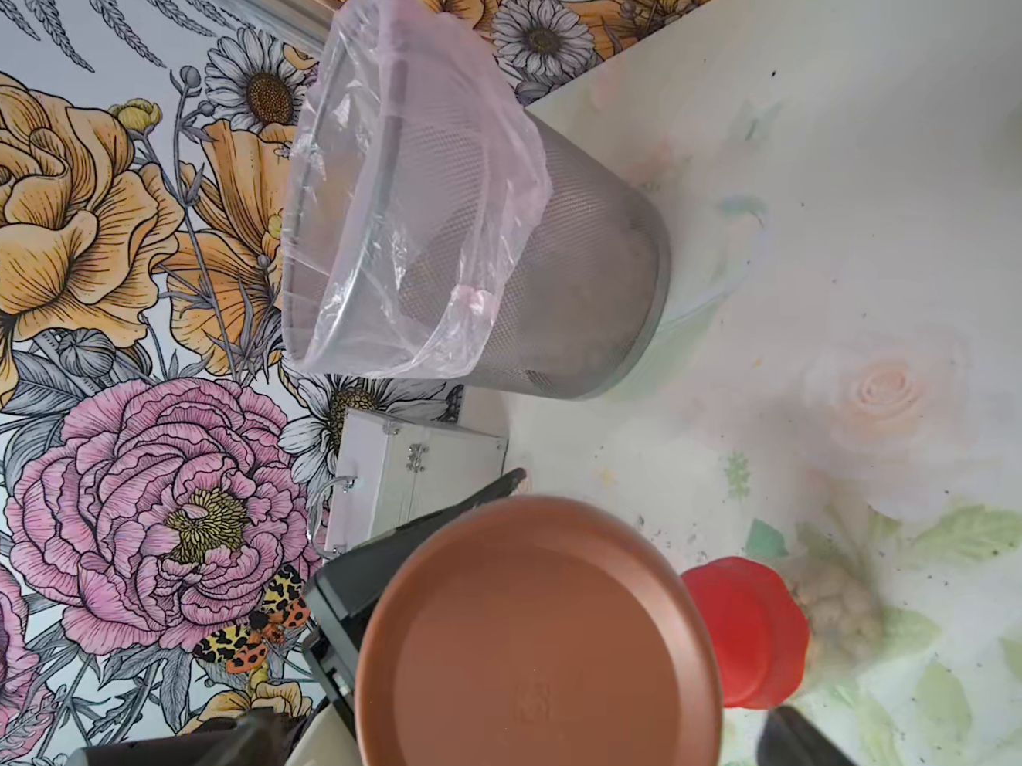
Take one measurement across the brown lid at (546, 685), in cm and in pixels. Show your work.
Physical size ≈ 7.3 cm
Endpoints: (355, 685), (720, 685)
Size in the image = 720 − 355 = 365 px
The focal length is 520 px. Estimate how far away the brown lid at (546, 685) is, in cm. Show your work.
Distance = focal length × physical size / size in the image = 520 × 7.3 / 365 = 10.4 cm
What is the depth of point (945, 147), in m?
0.323
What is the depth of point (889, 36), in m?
0.356
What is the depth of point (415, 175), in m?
0.313
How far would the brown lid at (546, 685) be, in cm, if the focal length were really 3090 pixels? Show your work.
Distance = focal length × physical size / size in the image = 3090 × 7.3 / 365 = 61.8 cm
